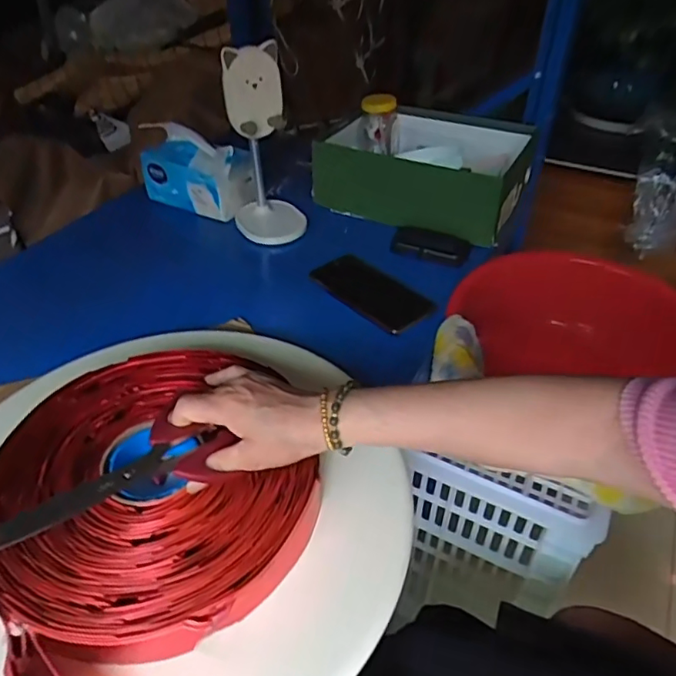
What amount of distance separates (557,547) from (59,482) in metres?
0.516

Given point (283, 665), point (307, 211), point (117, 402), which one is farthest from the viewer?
point (307, 211)

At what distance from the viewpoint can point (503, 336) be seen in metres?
0.789

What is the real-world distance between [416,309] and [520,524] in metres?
0.288

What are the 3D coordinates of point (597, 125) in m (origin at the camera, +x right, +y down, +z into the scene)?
(0.694, -0.570, 1.467)

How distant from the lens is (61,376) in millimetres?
570

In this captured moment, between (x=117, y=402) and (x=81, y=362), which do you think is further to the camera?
(x=81, y=362)

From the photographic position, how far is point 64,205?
1.104m

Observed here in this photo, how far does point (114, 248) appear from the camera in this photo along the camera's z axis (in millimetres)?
1040

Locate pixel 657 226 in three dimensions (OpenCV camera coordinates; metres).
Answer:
(0.765, -0.266, 1.309)

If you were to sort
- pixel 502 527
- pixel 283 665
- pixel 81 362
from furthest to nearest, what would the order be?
pixel 502 527
pixel 81 362
pixel 283 665

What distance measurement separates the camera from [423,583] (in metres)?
0.878

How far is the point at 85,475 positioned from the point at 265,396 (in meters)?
0.155

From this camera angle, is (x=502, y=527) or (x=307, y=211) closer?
(x=502, y=527)

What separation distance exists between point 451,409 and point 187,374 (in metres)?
0.256

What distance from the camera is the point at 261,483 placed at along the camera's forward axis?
420 millimetres

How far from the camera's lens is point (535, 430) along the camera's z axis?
0.367 metres

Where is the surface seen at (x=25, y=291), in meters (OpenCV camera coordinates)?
(-0.583, -0.087, 1.022)

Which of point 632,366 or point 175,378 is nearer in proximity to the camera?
point 175,378

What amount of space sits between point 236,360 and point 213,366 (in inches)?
0.90

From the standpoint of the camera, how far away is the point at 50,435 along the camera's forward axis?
1.512 ft

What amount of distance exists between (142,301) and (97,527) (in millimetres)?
597

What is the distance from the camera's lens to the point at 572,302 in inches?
29.58
